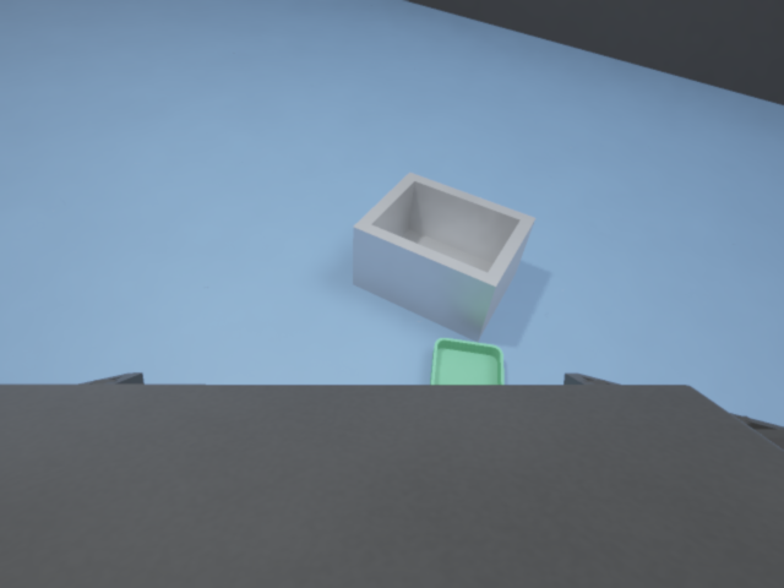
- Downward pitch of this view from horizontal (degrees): 47
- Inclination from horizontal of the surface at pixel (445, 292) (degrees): 90
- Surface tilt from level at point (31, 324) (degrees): 0
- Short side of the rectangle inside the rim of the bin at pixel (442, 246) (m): 0.055
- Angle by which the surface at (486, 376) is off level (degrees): 0
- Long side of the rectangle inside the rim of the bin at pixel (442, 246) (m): 0.073
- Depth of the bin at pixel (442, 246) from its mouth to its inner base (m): 0.040
